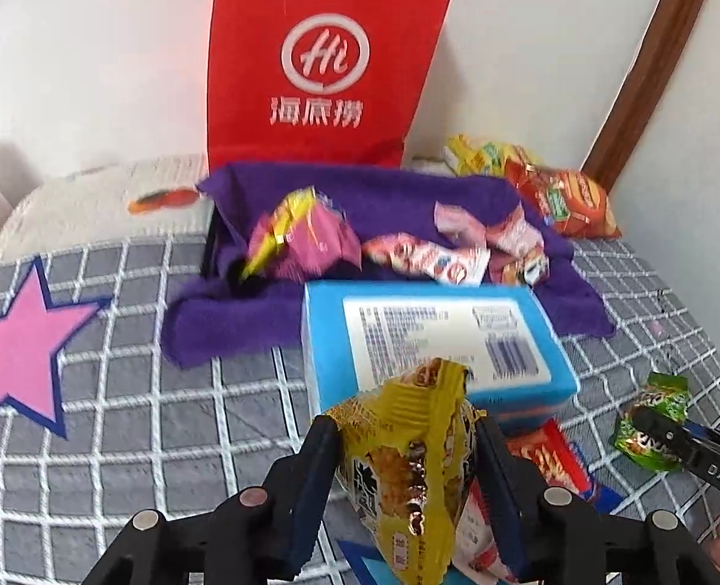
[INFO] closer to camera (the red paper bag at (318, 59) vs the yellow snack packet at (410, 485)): the yellow snack packet
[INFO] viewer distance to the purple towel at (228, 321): 224mm
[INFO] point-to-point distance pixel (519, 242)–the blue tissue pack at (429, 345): 161mm
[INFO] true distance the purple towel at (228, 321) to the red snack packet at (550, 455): 215mm
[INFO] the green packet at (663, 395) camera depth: 200mm
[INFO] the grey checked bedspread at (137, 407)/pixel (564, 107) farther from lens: pixel (564, 107)
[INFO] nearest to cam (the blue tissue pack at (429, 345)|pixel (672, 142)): the blue tissue pack at (429, 345)
